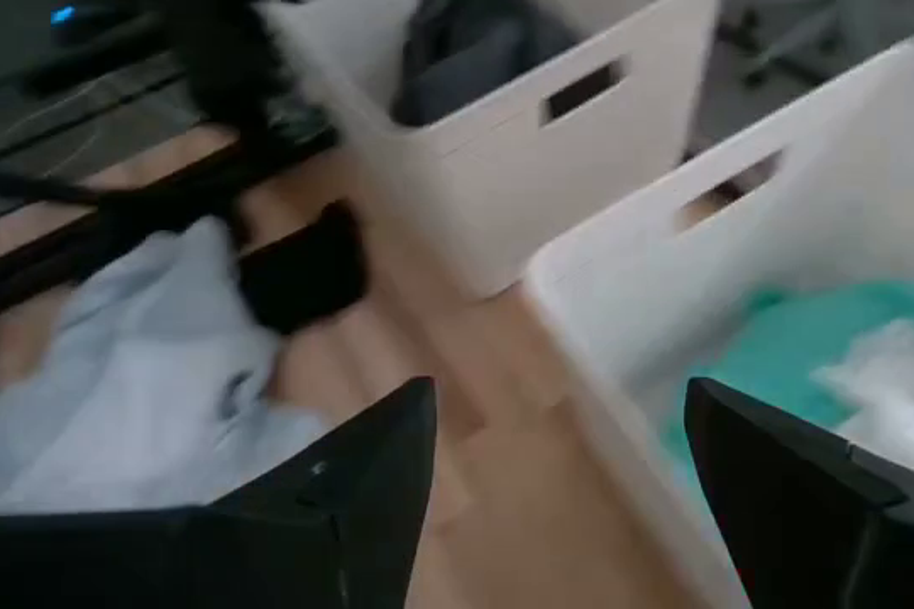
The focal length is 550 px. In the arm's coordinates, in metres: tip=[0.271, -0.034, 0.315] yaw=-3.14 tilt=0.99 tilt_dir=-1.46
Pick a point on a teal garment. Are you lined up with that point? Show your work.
Teal garment: at (799, 332)
Where the gripper would land if lowered vertically: below the picture
Error right in the picture ≈ 0.135 m
Error up in the picture ≈ 0.145 m
Picture right, in the arm's axes = (cos(yaw), sin(yaw)) = (cos(-3.14), sin(-3.14)) = (-1.000, -0.002)
Picture up, in the arm's axes = (-sin(yaw), cos(yaw)) = (0.002, -1.000)
Move = error right × picture right + error up × picture up = 0.135 × (-1.000, -0.002) + 0.145 × (0.002, -1.000) = (-0.135, -0.145) m
Goal = tip + move = (0.271, -0.034) + (-0.135, -0.145) = (0.136, -0.179) m
Distance to move = √((-0.135)² + (-0.145)²) = 0.198 m
Lined up (within 0.02 m)? 0.198 ≥ 0.02, so no
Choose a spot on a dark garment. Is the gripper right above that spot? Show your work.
Dark garment: at (479, 41)
Where the gripper would land if lowered vertically: below the picture
Error right in the picture ≈ -0.069 m
Error up in the picture ≈ 0.406 m
Picture right, in the arm's axes = (cos(yaw), sin(yaw)) = (cos(-3.14), sin(-3.14)) = (-1.000, -0.002)
Picture up, in the arm's axes = (-sin(yaw), cos(yaw)) = (0.002, -1.000)
Move = error right × picture right + error up × picture up = -0.069 × (-1.000, -0.002) + 0.406 × (0.002, -1.000) = (0.070, -0.406) m
Goal = tip + move = (0.271, -0.034) + (0.070, -0.406) = (0.341, -0.440) m
Distance to move = √(0.070² + (-0.406)²) = 0.412 m
Lined up (within 0.02 m)? 0.412 ≥ 0.02, so no
